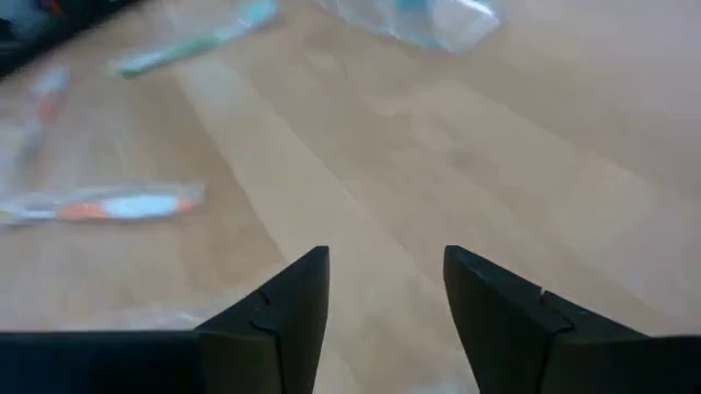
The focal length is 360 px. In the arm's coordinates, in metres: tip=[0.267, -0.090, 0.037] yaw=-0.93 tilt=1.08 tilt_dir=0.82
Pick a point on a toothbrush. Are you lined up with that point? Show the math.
Toothbrush: at (186, 48)
Spot straight below the gripper: (414, 312)
Offset right in the picture ≈ -0.201 m
Offset up in the picture ≈ 0.299 m
Picture right, in the arm's axes = (cos(yaw), sin(yaw)) = (cos(-0.93), sin(-0.93)) = (0.598, -0.802)
Picture up, in the arm's axes = (-sin(yaw), cos(yaw)) = (0.802, 0.598)
Move = offset right × picture right + offset up × picture up = -0.201 × (0.598, -0.802) + 0.299 × (0.802, 0.598) = (0.120, 0.340) m
New position = tip + move = (0.267, -0.090) + (0.120, 0.340) = (0.387, 0.250) m
Distance to move = √(0.120² + 0.340²) = 0.361 m
Lined up (within 0.02 m)? 0.361 ≥ 0.02, so no
